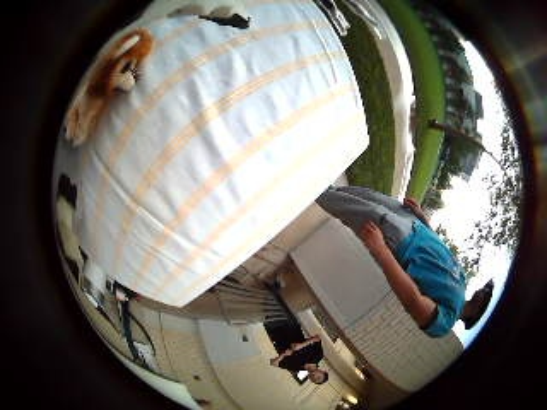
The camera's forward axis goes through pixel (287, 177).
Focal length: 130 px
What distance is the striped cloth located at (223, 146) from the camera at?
It's about 141 mm away.
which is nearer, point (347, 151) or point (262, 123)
Point (262, 123) is nearer.
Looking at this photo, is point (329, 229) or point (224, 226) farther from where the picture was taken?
Point (329, 229) is farther.
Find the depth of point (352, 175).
Roughly 1437 mm from the viewpoint.
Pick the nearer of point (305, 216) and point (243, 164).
That would be point (243, 164).
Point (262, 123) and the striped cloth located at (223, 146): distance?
It's about 56 mm.
